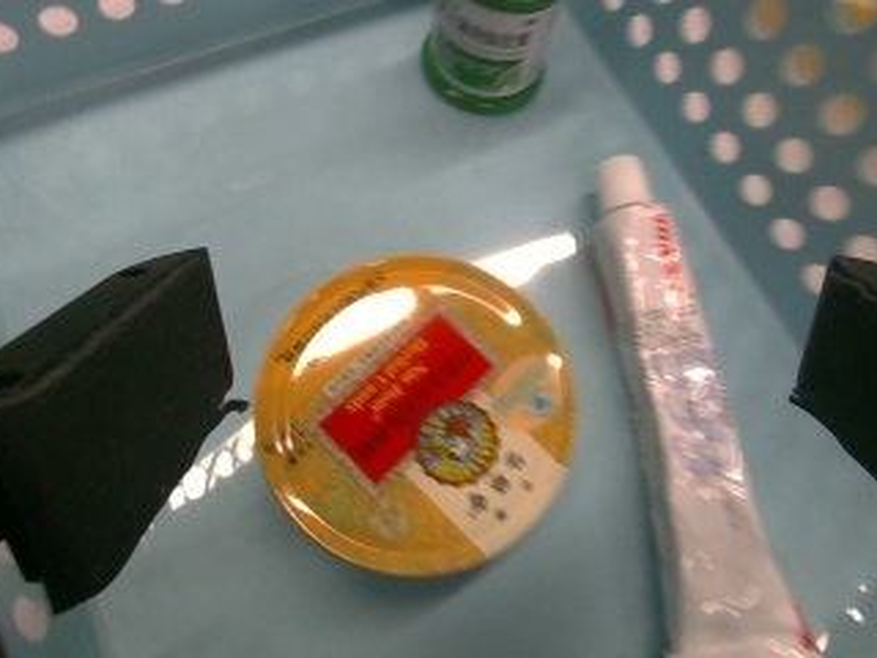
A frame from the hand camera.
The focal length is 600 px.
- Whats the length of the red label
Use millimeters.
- 35 millimetres.
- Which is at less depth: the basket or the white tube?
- The white tube.
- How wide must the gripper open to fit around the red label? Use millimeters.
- 15 millimetres.
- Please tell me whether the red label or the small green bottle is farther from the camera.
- The small green bottle.
